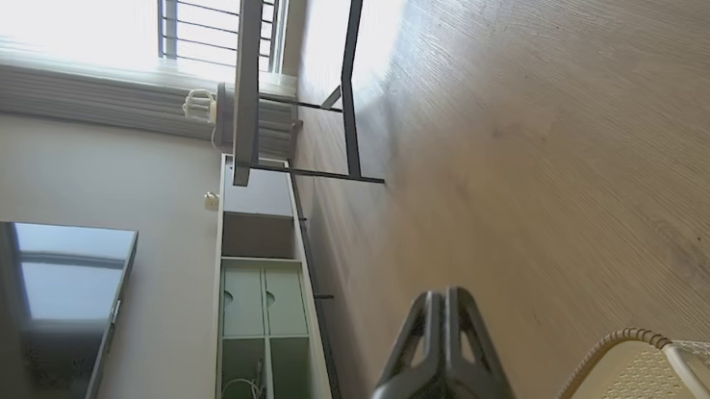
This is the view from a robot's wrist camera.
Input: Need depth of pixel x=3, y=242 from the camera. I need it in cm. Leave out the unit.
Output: 224.5
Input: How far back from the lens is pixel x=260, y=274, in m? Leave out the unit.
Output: 1.943
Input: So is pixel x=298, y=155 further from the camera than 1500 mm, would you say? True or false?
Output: True
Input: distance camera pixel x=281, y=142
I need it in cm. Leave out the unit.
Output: 350.7
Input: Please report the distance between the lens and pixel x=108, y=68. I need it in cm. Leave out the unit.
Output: 327.0
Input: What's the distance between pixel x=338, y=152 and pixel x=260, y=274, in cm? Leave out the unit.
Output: 64.2
